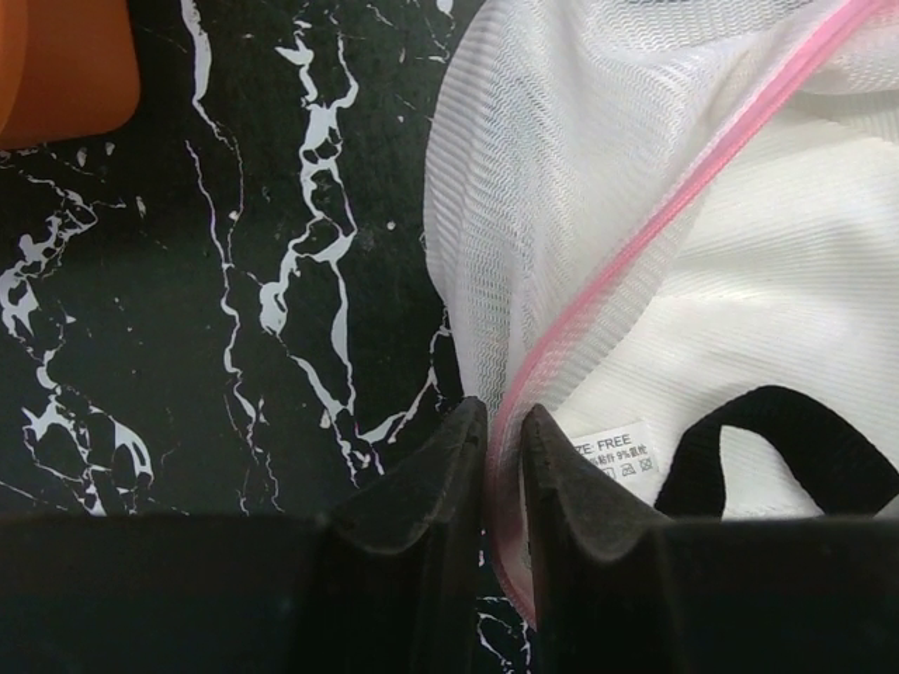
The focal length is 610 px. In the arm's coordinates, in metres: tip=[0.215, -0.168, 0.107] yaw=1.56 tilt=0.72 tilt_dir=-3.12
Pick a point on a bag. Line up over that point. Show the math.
Bag: pixel (752, 209)
Where the gripper would land: (502, 415)
Gap right in the image: about 0.063 m
Gap up in the image: about 0.051 m
Image right, in the arm's axes = (cos(yaw), sin(yaw)) = (cos(1.56), sin(1.56)) = (0.011, 1.000)
Image up, in the arm's axes = (-sin(yaw), cos(yaw)) = (-1.000, 0.011)
Move = gap right * image right + gap up * image up = 0.063 * (0.011, 1.000) + 0.051 * (-1.000, 0.011) = (-0.050, 0.064) m
New position = tip + move = (0.215, -0.168) + (-0.050, 0.064) = (0.165, -0.104) m
Distance to move = sqrt((-0.050)^2 + 0.064^2) = 0.081 m
Lined up already (within 0.02 m)? 0.081 >= 0.02, so no
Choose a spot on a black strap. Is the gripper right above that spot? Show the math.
Black strap: pixel (851, 480)
Where the gripper would land: (502, 415)
Gap right in the image: about 0.092 m
Gap up in the image: about -0.020 m
Image right, in the arm's axes = (cos(yaw), sin(yaw)) = (cos(1.56), sin(1.56)) = (0.011, 1.000)
Image up, in the arm's axes = (-sin(yaw), cos(yaw)) = (-1.000, 0.011)
Move = gap right * image right + gap up * image up = 0.092 * (0.011, 1.000) + (-0.020) * (-1.000, 0.011) = (0.021, 0.092) m
New position = tip + move = (0.215, -0.168) + (0.021, 0.092) = (0.236, -0.076) m
Distance to move = sqrt(0.021^2 + 0.092^2) = 0.094 m
Lined up (within 0.02 m)? 0.094 >= 0.02, so no
